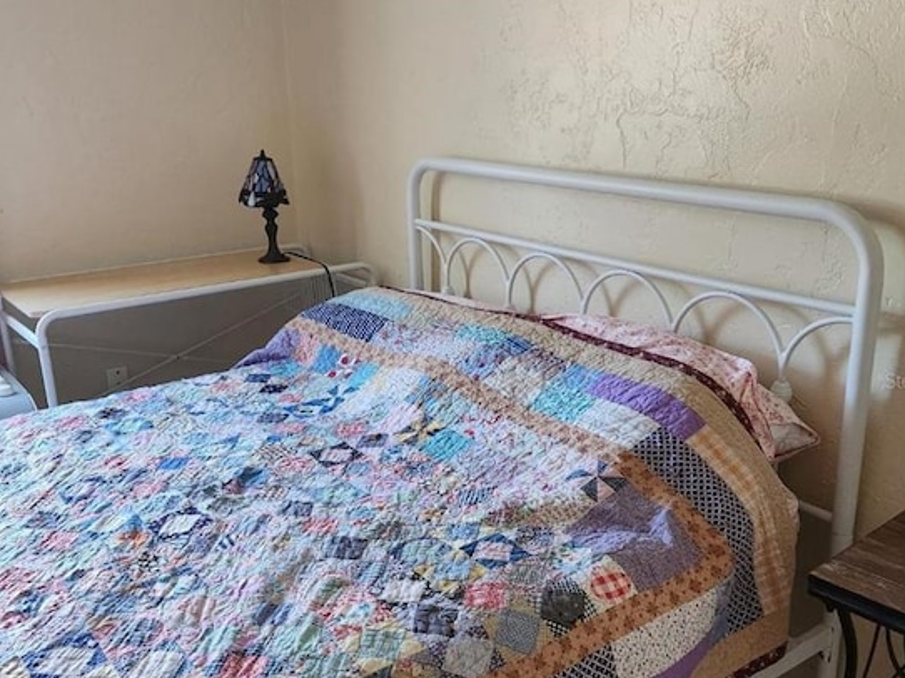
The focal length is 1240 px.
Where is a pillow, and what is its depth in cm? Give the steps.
Location: (712, 369)
Edge pixels: (548, 316), (815, 440)
Apparent size = √((815 − 548)² + (440 − 316)²) = 294 px
Real size ≈ 48.0 cm
Depth = focal length × real size / apparent size = 1240 × 48.0 / 294 = 202.4 cm
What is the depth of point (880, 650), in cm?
205.9
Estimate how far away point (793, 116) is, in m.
1.98
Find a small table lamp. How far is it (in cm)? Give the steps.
Location: (266, 199)
Edge pixels: (259, 154), (274, 261)
Apparent size = √((274 − 259)² + (261 − 154)²) = 108 px
Real size ≈ 25.9 cm
Depth = focal length × real size / apparent size = 1240 × 25.9 / 108 = 297.4 cm
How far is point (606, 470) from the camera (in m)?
1.87
